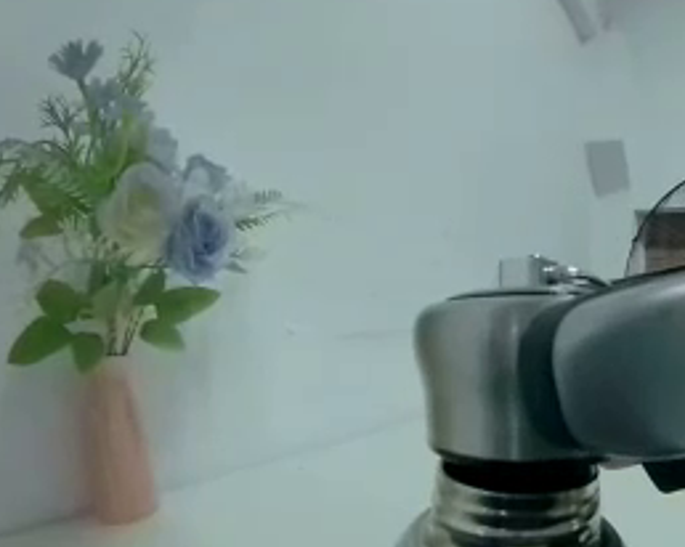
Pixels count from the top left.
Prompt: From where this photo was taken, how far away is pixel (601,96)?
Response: I'd estimate 55.2 inches.

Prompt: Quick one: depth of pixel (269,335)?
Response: Maybe 17.9 inches.

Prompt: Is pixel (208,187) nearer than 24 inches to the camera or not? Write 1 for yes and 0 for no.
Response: 1

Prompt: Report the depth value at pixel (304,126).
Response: It's about 20.1 inches away.

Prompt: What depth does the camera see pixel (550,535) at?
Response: It's 2.5 inches away.

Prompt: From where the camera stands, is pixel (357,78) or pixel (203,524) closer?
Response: It looks like pixel (203,524) is nearer.

